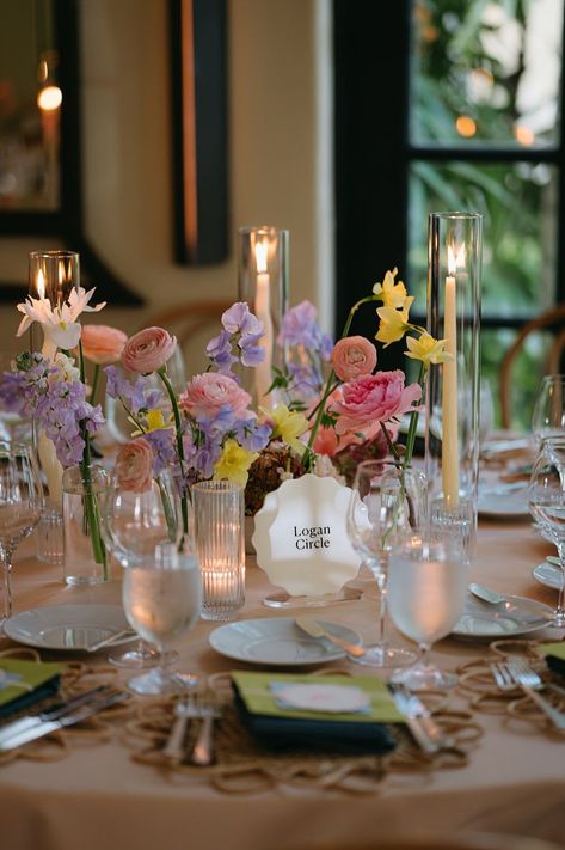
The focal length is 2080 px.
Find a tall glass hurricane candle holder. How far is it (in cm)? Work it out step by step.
Location: (454, 373)
Endpoints: (454, 213), (468, 557)
Span in the image = √((468 − 454)² + (557 − 213)²) = 344 px
Actual span ≈ 45.3 cm
Depth = focal length × actual span / span in the image = 2080 × 45.3 / 344 = 273.9 cm
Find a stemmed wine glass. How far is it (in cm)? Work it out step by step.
Location: (378, 532)
Endpoints: (382, 463), (382, 666)
Span in the image = 666 − 463 = 203 px
Actual span ≈ 22.9 cm
Depth = focal length × actual span / span in the image = 2080 × 22.9 / 203 = 234.6 cm
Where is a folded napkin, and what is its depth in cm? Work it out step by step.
Location: (315, 722)
Endpoints: (235, 703), (400, 722)
Span in the image = √((400 − 235)² + (722 − 703)²) = 166 px
Actual span ≈ 16.6 cm
Depth = focal length × actual span / span in the image = 2080 × 16.6 / 166 = 208.0 cm
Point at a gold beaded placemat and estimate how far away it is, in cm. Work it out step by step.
Location: (293, 764)
Endpoints: (128, 743), (470, 754)
Span in the image = √((470 − 128)² + (754 − 743)²) = 342 px
Actual span ≈ 34.0 cm
Depth = focal length × actual span / span in the image = 2080 × 34.0 / 342 = 206.8 cm
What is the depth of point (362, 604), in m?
2.55
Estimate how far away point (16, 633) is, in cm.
238.3
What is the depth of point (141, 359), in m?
2.51
